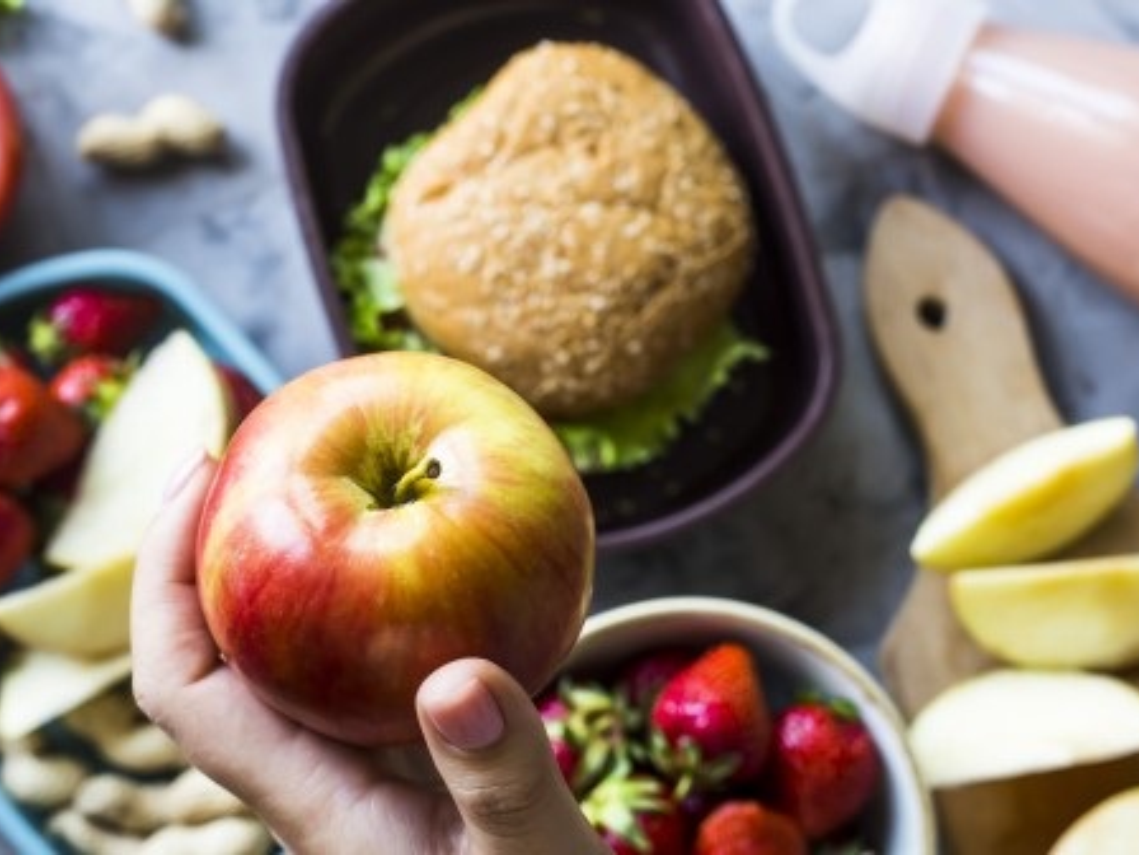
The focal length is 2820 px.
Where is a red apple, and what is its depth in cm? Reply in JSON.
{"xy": [390, 540], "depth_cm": 56.4}
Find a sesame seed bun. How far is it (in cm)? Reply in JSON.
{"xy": [570, 230], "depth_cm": 77.6}
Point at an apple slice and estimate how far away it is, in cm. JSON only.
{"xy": [1033, 726], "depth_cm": 76.3}
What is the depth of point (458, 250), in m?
0.776
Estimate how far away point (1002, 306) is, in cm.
80.9
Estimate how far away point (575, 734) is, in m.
0.738
